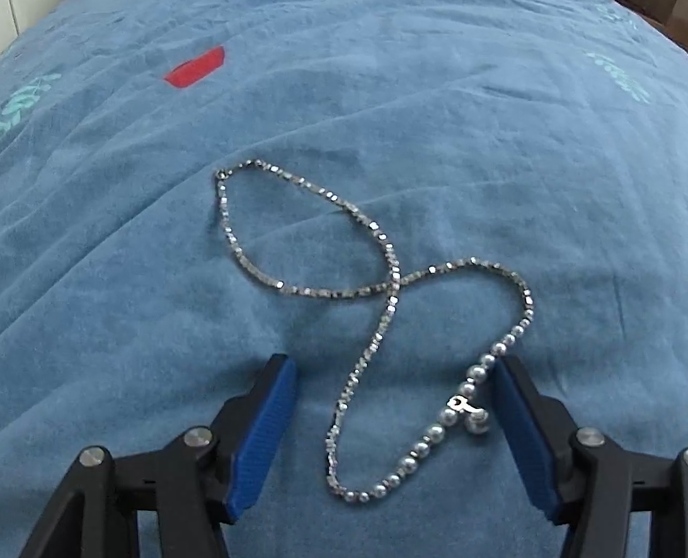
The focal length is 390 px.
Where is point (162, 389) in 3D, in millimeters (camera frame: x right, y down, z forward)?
(-55, 33, 103)

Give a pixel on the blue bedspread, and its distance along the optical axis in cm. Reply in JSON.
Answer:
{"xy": [401, 76], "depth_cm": 19.2}

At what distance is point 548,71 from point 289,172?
0.694ft

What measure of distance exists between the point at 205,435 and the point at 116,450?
0.139ft

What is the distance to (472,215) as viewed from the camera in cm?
13.8

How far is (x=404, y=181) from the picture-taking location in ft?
0.482

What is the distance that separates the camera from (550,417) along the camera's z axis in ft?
0.252

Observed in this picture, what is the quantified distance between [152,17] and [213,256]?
32.2 centimetres

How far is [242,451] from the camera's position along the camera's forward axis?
74mm

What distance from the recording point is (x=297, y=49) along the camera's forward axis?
211 millimetres

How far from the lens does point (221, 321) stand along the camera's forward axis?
0.115 metres

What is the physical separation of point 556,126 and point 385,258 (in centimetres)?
13.4

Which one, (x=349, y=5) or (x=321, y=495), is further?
(x=349, y=5)

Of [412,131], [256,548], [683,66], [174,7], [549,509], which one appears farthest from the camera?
[683,66]

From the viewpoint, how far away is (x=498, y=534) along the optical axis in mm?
82

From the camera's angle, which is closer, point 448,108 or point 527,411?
point 527,411

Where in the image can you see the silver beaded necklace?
(394, 285)

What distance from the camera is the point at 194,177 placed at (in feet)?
0.478

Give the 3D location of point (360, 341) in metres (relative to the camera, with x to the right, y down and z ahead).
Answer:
(0.005, 0.018, 0.113)
